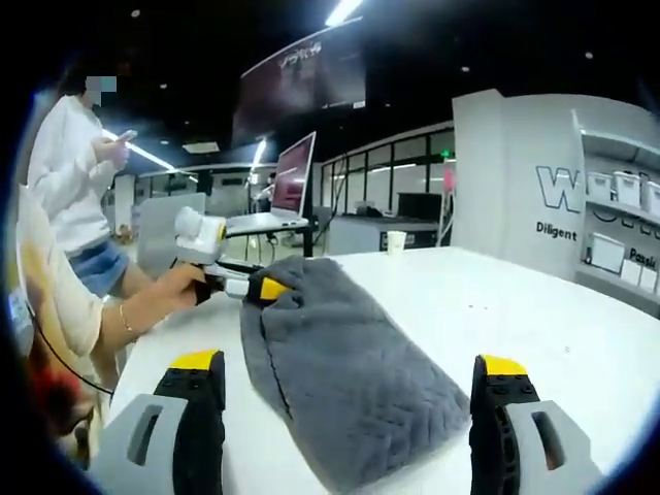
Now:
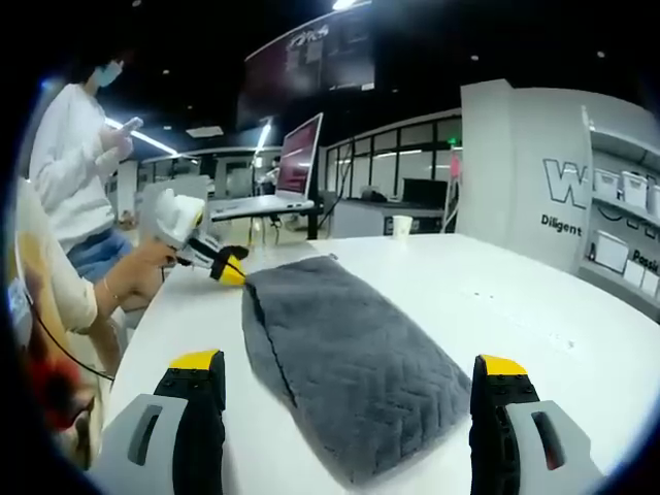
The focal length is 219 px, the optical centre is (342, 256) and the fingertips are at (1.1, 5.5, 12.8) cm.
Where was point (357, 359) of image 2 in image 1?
[352, 374]
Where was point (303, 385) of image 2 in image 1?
[298, 398]
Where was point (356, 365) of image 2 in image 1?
[350, 380]
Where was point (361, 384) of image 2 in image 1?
[354, 399]
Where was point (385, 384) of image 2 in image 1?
[378, 399]
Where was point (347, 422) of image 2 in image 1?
[338, 434]
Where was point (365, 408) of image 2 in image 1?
[357, 422]
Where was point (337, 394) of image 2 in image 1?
[331, 408]
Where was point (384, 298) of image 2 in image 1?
[384, 313]
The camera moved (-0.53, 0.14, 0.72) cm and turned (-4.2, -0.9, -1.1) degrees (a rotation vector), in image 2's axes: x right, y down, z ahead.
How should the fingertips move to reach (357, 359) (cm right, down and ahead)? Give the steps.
Match in image 1: (352, 374)
Lens distortion: small
Corrected for the turn = (352, 374) rotated by (4.2, 0.9, 1.1) degrees = (353, 354)
Parallax in y = 354 − 359 = -5 px, too small to triangulate
Depth ≈ 20.1 cm
Right of the camera ≈ 1.5 cm
Down from the camera ≈ 10.2 cm
From the fingertips = (right, down, depth) − fingertips = (1.5, 10.2, 20.1) − (1.1, 5.5, 12.8) = (0.4, 4.7, 7.3) cm
Between the fingers? no
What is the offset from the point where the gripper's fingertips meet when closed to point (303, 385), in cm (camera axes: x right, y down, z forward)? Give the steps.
Match in image 1: (298, 398)
Lens distortion: too large to triangulate
Depth ≈ 17.2 cm
Right of the camera ≈ -3.5 cm
Down from the camera ≈ 11.6 cm
From the fingertips = (right, down, depth) − fingertips = (-3.5, 11.6, 17.2) − (1.1, 5.5, 12.8) = (-4.6, 6.1, 4.4) cm
Between the fingers? no
